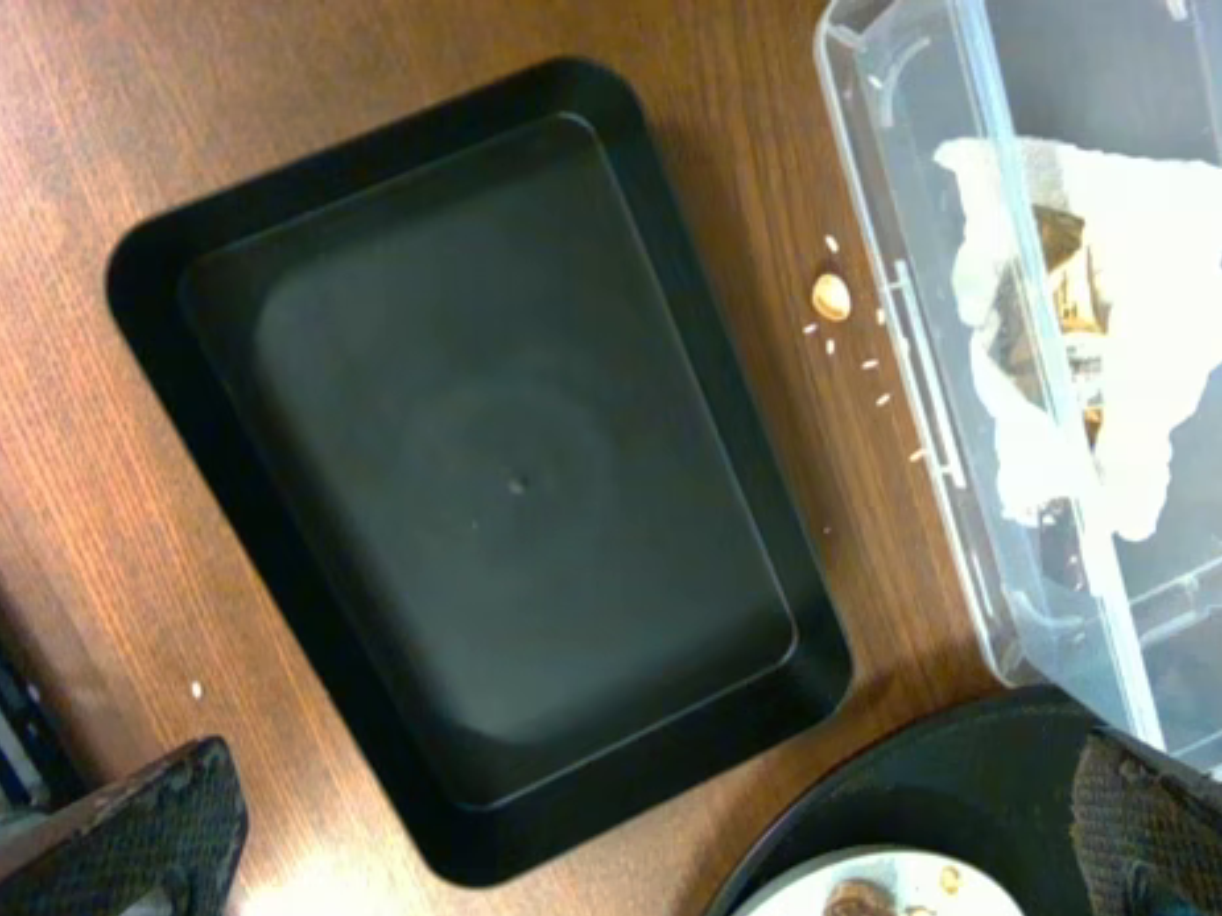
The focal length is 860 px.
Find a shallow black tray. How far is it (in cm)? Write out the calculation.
Location: (418, 320)
Endpoints: (350, 144), (620, 820)
Size in pixels = sqrt((620 - 350)^2 + (820 - 144)^2) = 728 px
True size ≈ 28.3 cm
Depth = focal length * true size / size in pixels = 860 * 28.3 / 728 = 33.4 cm
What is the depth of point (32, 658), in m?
0.323
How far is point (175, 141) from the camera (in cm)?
30.2
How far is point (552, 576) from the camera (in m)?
0.358
